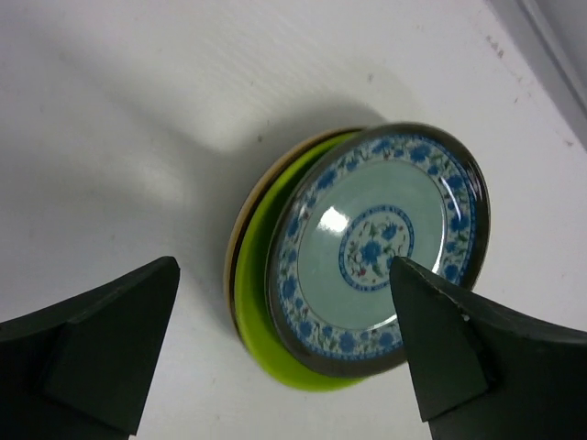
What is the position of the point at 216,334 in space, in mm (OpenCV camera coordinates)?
(-44, 60, 198)

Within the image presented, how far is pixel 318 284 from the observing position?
0.616 feet

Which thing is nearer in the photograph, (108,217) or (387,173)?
(108,217)

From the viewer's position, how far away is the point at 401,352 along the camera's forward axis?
0.224 m

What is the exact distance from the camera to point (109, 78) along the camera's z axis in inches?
5.72

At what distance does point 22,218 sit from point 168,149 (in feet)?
0.211

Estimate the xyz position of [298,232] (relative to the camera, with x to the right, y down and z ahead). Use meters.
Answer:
(0.001, 0.004, 0.171)

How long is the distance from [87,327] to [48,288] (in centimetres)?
9.0

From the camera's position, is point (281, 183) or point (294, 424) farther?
point (294, 424)

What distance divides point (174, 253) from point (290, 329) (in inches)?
2.70

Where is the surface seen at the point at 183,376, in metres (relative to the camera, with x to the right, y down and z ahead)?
(-0.062, 0.083, 0.195)

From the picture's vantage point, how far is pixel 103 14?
0.139 m

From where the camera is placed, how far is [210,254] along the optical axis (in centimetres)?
18.4

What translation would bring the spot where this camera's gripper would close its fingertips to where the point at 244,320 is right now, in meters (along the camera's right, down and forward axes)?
(-0.018, 0.027, 0.015)

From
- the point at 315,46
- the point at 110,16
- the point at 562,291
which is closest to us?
the point at 110,16

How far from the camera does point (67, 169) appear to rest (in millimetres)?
146

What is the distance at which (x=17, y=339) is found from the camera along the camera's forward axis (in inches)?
2.59

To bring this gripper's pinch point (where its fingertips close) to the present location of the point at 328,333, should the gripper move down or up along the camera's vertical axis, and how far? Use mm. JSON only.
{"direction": "down", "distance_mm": 44}

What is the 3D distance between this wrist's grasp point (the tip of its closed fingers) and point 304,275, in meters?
0.035

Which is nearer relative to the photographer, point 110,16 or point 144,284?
point 144,284

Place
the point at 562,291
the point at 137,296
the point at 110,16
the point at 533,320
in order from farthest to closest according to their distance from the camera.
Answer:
the point at 562,291, the point at 110,16, the point at 137,296, the point at 533,320

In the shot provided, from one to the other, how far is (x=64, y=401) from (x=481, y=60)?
0.922 ft

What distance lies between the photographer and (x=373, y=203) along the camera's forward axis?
0.626 ft

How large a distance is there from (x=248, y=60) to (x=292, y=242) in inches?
3.50

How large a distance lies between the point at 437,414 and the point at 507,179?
0.242 meters

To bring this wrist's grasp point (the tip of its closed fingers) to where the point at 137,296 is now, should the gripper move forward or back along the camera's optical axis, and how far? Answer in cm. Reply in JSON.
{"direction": "back", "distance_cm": 3.8}

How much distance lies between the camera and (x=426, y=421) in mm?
111
